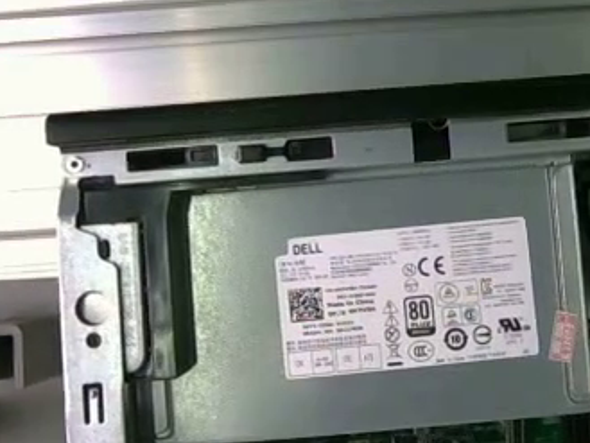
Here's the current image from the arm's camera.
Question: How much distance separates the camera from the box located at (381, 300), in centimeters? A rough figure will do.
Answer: The depth is 21 centimeters.

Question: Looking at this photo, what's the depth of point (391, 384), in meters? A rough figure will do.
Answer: It's 0.21 meters away.

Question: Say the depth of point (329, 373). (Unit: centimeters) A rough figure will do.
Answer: Its depth is about 22 centimeters.

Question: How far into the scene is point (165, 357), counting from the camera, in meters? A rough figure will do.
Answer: Somewhere near 0.21 meters.

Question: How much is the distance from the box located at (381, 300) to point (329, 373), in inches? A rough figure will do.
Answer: I get 1 inch.

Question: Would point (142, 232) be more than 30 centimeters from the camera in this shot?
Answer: no

